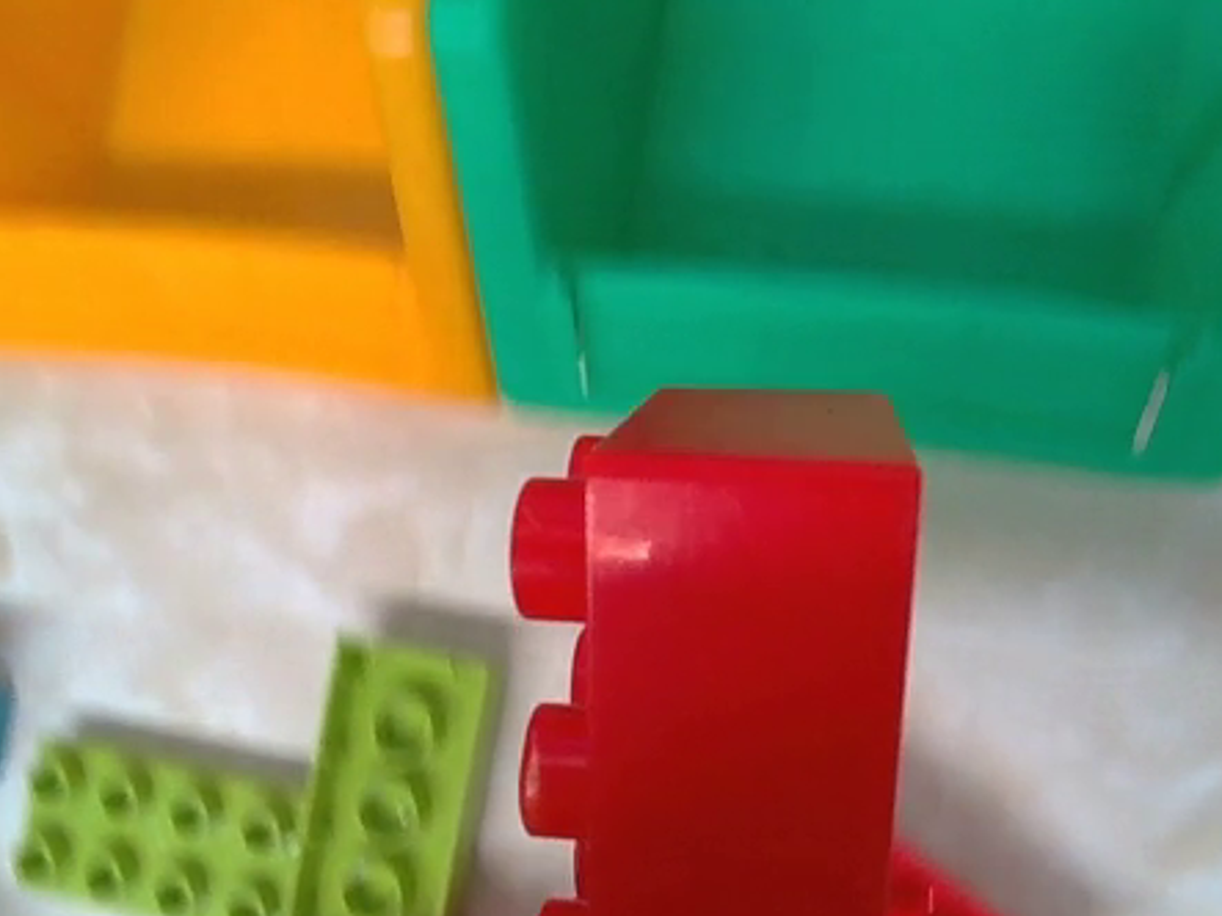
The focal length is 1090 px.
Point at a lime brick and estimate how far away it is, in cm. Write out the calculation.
Location: (188, 845)
Edges: (146, 913), (182, 766)
Apparent span = √((182 - 146)² + (913 - 766)²) = 151 px
Real span ≈ 3.0 cm
Distance from the camera = focal length × real span / apparent span = 1090 × 3.0 / 151 = 21.7 cm
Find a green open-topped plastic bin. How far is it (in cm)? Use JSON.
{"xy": [1030, 180], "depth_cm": 20.4}
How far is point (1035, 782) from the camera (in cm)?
19.9
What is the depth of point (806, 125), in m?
0.211
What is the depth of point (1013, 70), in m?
0.206
